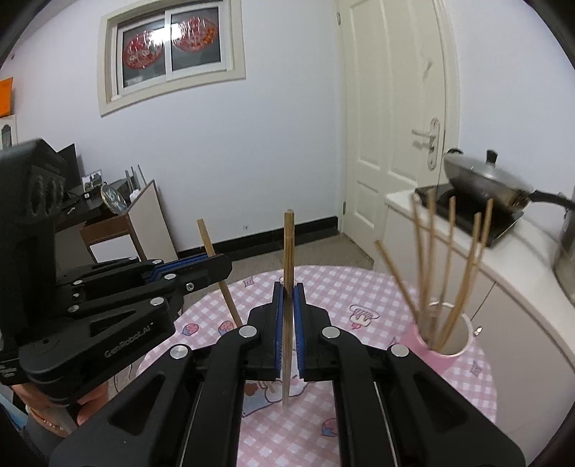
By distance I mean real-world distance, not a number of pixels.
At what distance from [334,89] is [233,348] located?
171.1cm

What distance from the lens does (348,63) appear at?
112.4 cm

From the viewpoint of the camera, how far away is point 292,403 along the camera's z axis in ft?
0.727

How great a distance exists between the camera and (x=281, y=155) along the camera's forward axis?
4.896 ft

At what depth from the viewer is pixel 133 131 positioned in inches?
42.63

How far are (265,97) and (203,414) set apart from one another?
60.98 inches

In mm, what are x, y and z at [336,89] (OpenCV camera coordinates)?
(364, -1047, 1338)

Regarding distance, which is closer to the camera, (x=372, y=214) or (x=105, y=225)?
(x=105, y=225)

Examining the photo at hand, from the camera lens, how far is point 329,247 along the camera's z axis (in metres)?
1.707

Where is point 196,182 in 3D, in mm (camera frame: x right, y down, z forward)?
(-616, -353, 1407)

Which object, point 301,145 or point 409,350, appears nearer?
point 409,350

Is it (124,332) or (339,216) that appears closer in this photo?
(124,332)

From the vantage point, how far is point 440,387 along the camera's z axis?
4.3 centimetres

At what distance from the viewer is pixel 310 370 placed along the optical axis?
64mm

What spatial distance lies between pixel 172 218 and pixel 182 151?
493 mm

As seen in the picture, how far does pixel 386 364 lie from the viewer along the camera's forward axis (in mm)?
62

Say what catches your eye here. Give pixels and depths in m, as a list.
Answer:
- pink cup [452, 340]: 0.197 m

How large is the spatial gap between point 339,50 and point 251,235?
157.5 centimetres
